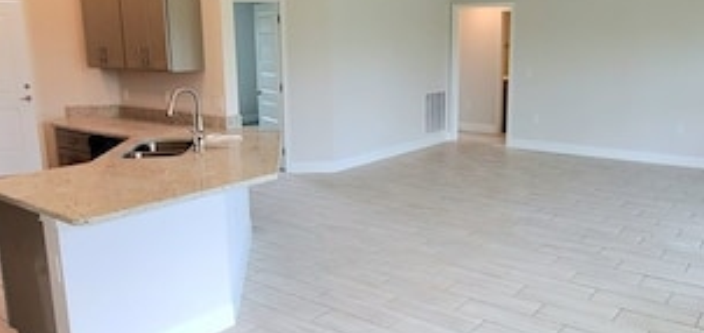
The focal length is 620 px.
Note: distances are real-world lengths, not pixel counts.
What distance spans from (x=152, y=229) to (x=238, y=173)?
1.57 ft

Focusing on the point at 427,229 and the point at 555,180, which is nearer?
the point at 427,229

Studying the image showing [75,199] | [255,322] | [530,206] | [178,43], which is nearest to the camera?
[75,199]

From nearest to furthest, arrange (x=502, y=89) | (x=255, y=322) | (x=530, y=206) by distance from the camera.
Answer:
1. (x=255, y=322)
2. (x=530, y=206)
3. (x=502, y=89)

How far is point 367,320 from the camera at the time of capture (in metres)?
3.46

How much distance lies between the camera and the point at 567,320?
11.1ft

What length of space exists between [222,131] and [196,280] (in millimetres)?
1553

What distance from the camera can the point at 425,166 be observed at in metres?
7.27

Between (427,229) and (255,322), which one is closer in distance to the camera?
(255,322)

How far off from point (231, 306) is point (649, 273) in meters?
2.66

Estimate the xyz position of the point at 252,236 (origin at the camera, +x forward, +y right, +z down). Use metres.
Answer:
(4.89, -0.76, 0.54)

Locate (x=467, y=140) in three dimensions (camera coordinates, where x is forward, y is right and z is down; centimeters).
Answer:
(883, 167, -37)

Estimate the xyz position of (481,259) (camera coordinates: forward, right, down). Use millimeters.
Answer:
(4309, 908, 646)

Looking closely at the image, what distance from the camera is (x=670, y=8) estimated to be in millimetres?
6881

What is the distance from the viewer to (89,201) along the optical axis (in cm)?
261

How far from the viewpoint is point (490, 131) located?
9.49m

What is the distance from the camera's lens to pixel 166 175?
3.06 metres

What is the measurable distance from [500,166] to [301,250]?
3472 millimetres

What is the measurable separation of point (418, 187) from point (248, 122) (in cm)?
449

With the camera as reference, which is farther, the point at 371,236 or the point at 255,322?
the point at 371,236

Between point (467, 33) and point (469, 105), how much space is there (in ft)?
3.68

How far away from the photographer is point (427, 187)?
6326mm

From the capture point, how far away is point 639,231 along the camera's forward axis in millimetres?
4840
